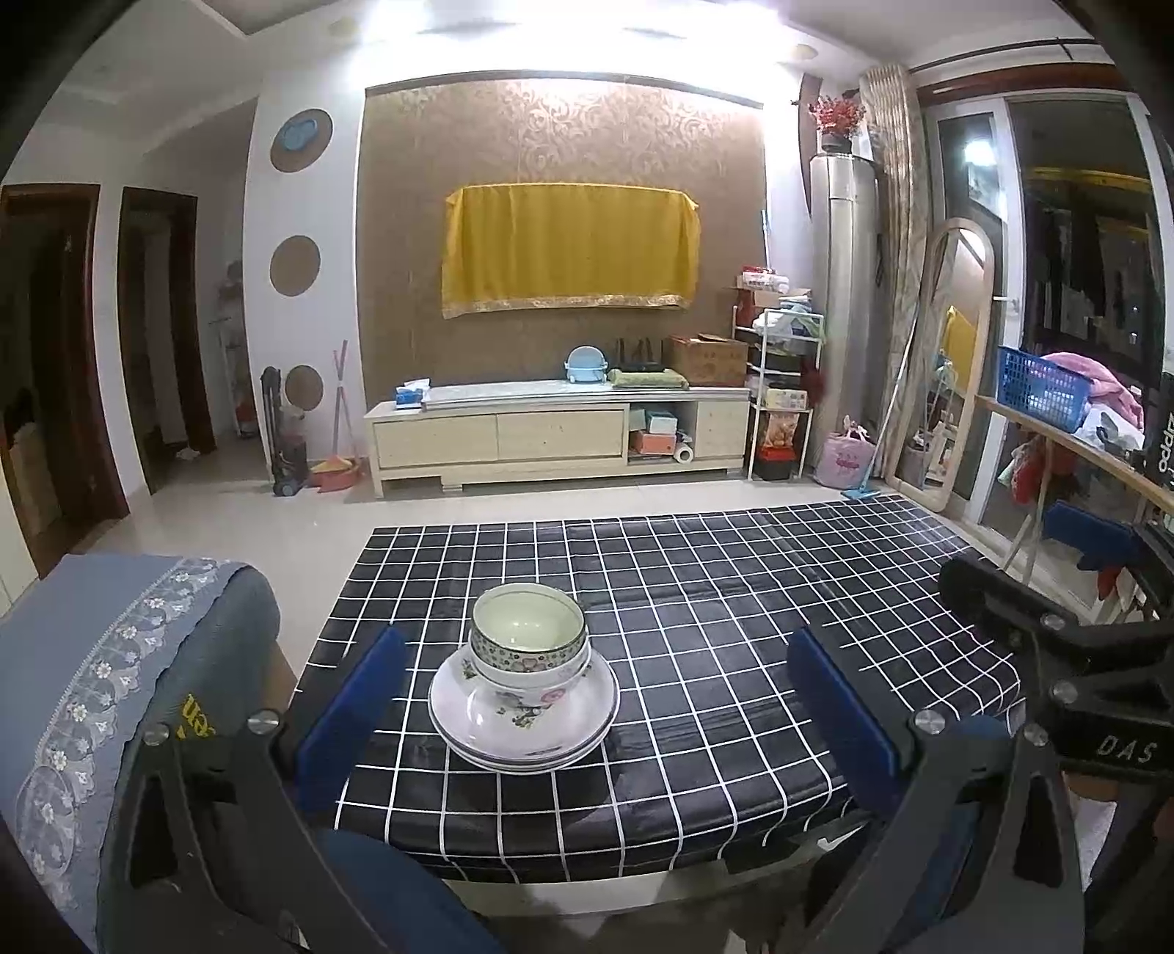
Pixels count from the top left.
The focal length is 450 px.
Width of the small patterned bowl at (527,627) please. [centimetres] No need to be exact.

Looks like 11 centimetres.

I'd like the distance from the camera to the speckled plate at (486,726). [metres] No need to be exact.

Roughly 0.40 metres from the viewpoint.

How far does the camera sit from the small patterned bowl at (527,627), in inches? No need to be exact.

Roughly 16 inches.

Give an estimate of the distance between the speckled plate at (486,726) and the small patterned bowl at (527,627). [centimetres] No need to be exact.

Around 12 centimetres.

